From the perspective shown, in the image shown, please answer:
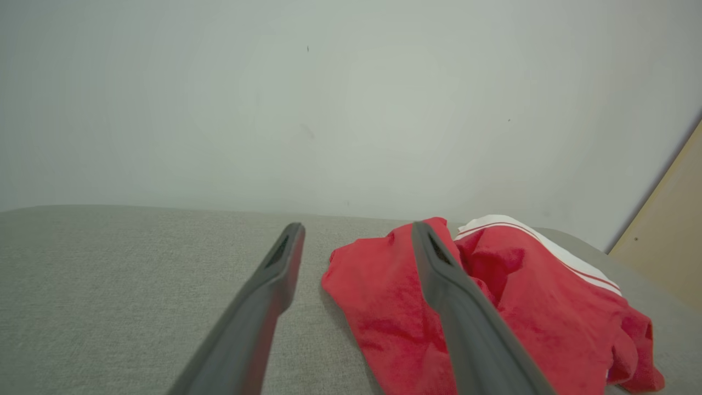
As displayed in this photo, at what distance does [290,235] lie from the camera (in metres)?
0.10

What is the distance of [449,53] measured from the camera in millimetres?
608

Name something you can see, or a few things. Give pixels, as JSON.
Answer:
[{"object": "tan panel", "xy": [669, 236]}, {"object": "garment", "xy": [509, 306]}]

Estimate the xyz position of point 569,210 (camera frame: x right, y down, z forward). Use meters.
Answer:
(0.802, 0.000, 0.968)

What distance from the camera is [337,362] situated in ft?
0.65

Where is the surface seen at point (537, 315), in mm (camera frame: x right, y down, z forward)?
(114, 65, 162)

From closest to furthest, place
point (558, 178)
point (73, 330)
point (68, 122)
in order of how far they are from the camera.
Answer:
1. point (73, 330)
2. point (68, 122)
3. point (558, 178)

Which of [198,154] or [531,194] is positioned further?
[531,194]

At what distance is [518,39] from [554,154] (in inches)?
15.20

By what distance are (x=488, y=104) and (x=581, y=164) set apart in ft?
1.54

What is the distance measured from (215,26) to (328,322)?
1.812ft

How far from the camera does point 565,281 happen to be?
7.61 inches

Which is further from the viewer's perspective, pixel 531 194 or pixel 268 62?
pixel 531 194

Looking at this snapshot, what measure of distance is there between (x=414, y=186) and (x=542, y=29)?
19.63 inches

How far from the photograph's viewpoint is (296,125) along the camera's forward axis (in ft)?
1.95

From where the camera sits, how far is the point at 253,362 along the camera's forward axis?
62mm

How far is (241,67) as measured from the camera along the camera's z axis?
516 mm

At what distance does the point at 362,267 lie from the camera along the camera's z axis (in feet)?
0.79
